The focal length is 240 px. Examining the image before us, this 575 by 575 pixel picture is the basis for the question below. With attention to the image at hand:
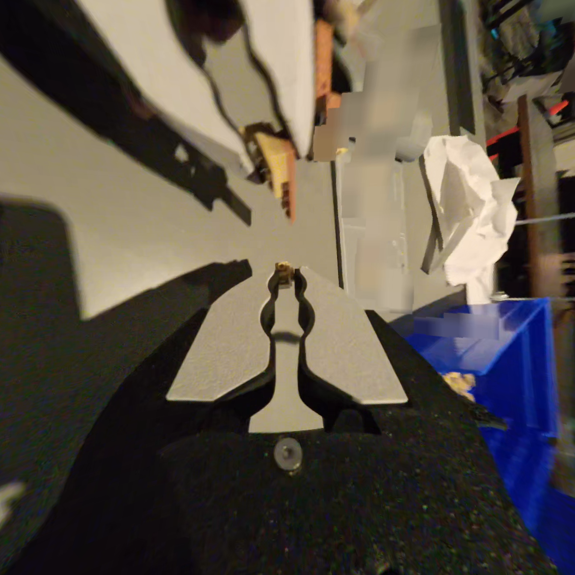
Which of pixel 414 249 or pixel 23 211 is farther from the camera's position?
pixel 414 249

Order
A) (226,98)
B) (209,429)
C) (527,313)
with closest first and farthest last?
(209,429), (226,98), (527,313)

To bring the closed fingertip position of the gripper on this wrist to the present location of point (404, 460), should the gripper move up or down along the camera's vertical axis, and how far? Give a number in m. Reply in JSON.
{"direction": "down", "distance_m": 0.045}

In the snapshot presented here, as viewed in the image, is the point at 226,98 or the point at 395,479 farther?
the point at 226,98

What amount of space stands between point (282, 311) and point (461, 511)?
0.533 ft

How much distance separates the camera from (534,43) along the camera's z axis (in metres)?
4.05

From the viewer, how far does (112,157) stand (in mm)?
137

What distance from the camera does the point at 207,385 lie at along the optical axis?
2.63 inches

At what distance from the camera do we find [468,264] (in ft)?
1.24

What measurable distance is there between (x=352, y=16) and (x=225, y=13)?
0.24m

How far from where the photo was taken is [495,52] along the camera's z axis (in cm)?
339.3

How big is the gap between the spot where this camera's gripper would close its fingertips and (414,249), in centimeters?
25.8

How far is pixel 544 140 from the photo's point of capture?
143.8 cm

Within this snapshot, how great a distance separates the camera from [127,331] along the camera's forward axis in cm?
13.8

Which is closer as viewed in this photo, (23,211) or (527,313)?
(23,211)

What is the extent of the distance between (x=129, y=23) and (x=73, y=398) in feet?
0.53

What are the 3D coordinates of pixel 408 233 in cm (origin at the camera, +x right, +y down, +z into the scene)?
(16.0, -7.2, 32.1)

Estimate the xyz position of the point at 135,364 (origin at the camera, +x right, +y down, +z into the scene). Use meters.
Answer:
(-0.088, 0.044, 0.139)

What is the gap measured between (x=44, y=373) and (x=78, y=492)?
105 mm

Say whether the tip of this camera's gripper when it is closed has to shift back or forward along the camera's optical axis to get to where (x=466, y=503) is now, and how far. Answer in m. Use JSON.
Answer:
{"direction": "back", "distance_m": 0.100}

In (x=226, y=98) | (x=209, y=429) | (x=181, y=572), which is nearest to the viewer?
(x=181, y=572)

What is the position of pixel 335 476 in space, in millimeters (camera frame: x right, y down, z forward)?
(9, 36, 47)

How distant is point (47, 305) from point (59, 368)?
0.105 feet

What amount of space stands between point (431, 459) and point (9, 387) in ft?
0.56

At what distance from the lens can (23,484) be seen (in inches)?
4.40

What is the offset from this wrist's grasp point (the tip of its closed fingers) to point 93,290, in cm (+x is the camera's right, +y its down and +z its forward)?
(-10.4, 1.1, -1.4)

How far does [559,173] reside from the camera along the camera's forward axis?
2729mm
